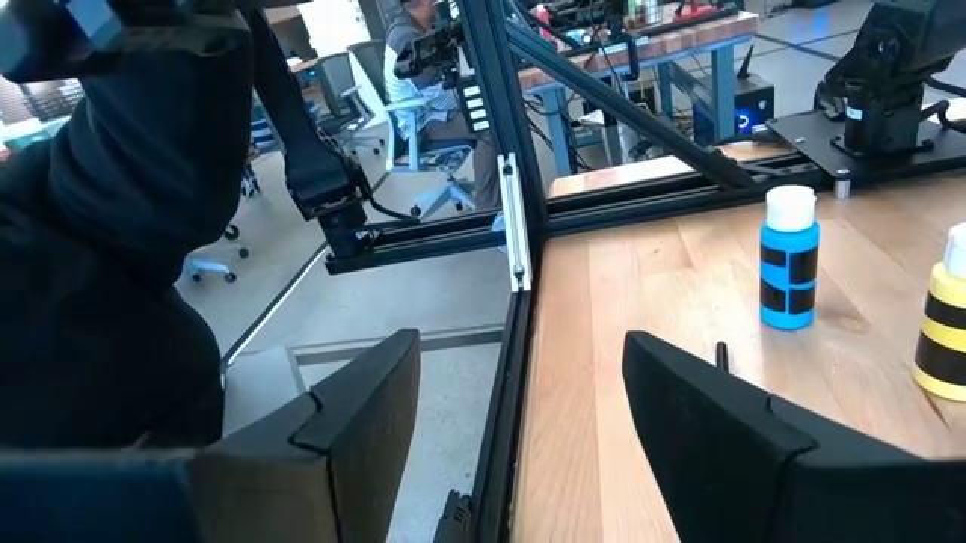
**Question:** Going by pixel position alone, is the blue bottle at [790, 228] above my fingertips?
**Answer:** Yes

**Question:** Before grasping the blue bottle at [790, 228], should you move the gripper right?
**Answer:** Yes

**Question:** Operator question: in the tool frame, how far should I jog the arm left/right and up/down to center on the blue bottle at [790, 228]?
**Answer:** Right: 18.8 centimetres, then down: 3.1 centimetres

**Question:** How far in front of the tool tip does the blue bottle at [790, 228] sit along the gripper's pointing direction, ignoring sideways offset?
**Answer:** 20.8 centimetres

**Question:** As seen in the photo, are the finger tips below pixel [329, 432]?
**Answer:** No

